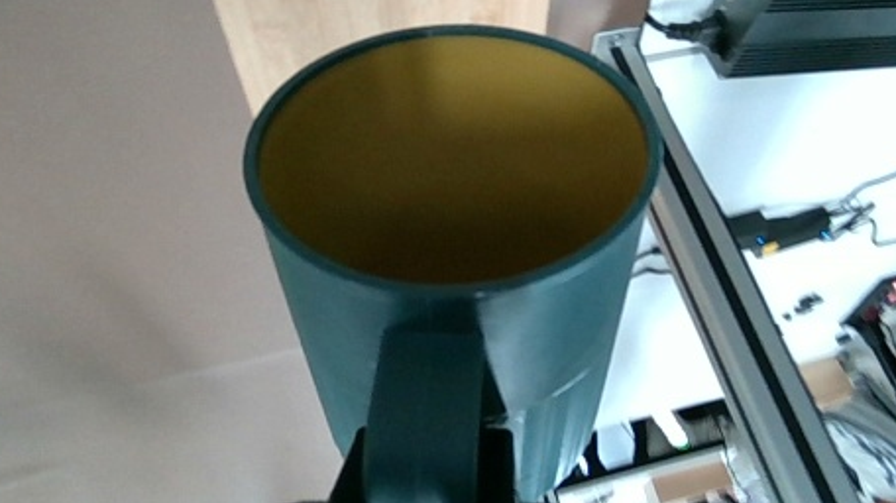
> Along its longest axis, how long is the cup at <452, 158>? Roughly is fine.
I'd put the cup at <452, 158> at 11 centimeters.
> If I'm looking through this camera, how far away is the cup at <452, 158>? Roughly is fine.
About 20 centimeters from the camera.
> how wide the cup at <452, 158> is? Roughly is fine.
Approximately 7 centimeters.
